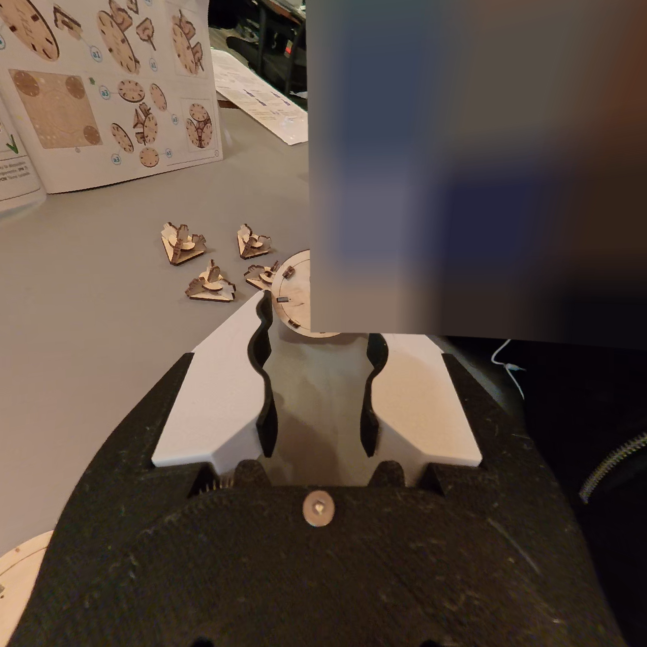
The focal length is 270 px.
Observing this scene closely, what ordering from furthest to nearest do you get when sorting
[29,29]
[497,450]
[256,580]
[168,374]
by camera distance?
[29,29], [168,374], [497,450], [256,580]

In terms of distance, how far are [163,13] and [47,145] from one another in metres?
0.14

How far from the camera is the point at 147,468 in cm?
6.0

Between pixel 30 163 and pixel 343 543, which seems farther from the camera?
pixel 30 163

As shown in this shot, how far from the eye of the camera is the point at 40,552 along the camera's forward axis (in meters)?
0.10

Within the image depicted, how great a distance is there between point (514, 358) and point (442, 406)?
27.2 cm

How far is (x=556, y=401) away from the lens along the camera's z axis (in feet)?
0.79

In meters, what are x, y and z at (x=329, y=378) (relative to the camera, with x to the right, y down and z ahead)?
(0.005, 0.041, 0.202)

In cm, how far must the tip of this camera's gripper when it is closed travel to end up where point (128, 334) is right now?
11.3

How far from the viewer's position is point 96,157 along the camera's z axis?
0.648 ft

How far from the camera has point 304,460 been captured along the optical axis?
15.9 cm

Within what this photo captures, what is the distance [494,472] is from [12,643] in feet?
0.28

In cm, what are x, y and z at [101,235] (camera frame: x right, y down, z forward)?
(-15.1, -6.0, 18.4)

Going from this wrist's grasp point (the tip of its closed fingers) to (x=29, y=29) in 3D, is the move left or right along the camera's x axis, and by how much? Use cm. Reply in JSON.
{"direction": "left", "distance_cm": 16.1}

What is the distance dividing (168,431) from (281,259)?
8.19 inches

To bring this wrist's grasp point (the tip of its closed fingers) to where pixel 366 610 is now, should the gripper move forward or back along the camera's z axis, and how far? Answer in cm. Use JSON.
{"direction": "back", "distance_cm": 11.3}

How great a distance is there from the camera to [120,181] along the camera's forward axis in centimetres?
22.0

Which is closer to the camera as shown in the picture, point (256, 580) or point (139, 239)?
point (256, 580)

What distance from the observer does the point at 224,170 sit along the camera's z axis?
11.91 inches

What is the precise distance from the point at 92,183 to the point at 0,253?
8.3cm

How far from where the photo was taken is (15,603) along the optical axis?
0.09 metres

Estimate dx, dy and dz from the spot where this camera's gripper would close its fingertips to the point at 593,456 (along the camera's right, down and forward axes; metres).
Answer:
(0.209, 0.118, 0.058)

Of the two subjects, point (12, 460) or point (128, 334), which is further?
point (128, 334)

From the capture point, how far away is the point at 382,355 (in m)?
0.10

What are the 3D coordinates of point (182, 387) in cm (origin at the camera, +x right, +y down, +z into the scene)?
(-4.2, 1.9, 8.0)

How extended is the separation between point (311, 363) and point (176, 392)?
12.9 cm

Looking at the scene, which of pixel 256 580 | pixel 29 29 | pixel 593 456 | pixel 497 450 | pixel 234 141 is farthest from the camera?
pixel 234 141
